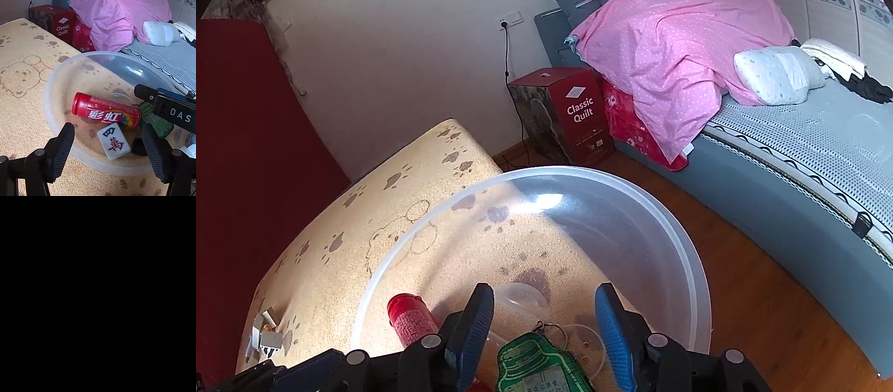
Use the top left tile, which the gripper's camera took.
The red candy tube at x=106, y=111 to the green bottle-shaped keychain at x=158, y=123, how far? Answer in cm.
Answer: 8.2 cm
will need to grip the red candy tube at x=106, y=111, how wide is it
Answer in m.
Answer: 0.030 m
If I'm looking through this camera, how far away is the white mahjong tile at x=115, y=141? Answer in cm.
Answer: 15.9 cm
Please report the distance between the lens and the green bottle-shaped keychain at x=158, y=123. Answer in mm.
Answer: 190 mm
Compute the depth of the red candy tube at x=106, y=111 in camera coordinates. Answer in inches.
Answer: 6.9 in
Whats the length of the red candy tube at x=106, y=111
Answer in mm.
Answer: 93 mm
